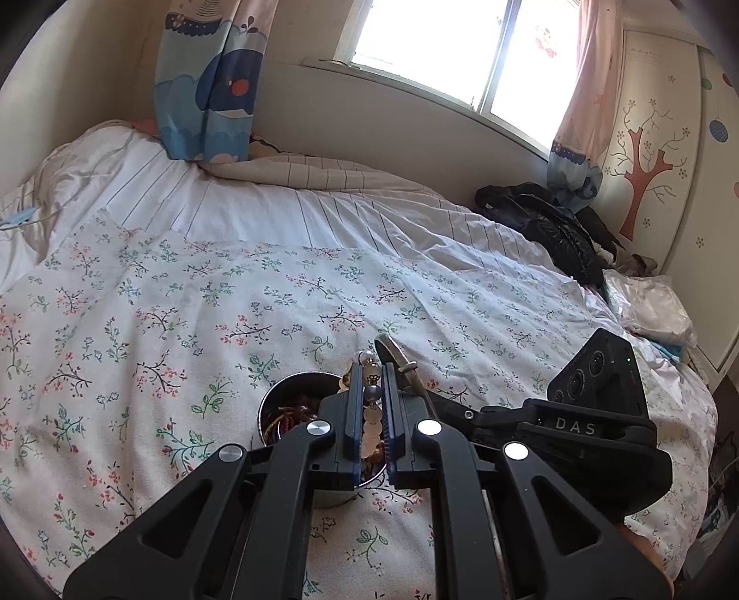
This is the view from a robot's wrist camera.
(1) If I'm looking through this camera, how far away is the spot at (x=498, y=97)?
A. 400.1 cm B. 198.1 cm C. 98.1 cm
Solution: C
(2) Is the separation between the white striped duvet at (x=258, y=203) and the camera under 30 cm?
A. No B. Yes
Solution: A
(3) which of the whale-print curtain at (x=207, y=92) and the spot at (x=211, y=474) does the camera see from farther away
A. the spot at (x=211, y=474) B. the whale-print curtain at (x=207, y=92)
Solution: B
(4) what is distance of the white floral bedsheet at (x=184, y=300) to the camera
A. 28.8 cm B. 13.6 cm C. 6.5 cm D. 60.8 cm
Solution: A
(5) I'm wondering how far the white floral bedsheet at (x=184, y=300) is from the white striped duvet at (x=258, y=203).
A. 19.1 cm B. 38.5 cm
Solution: B
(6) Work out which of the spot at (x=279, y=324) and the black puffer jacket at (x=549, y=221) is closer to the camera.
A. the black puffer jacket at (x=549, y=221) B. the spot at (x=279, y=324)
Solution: B
